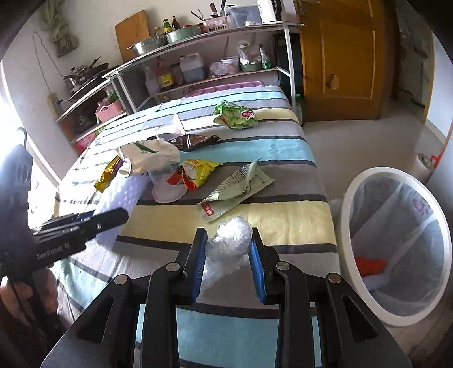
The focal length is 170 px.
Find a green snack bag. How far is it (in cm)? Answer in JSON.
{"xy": [236, 117], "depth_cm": 24.1}
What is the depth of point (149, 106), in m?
1.112
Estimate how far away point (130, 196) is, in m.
0.179
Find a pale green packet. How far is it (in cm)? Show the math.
Position in the image: (249, 179)
Edge pixels: (199, 211), (262, 171)
Apparent size = sqrt((262 - 199)**2 + (211 - 171)**2) = 75 px
Real size ~ 7.9 cm
Distance = focal length * real size / apparent size = 170 * 7.9 / 75 = 17.9 cm
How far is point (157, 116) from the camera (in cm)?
38.7
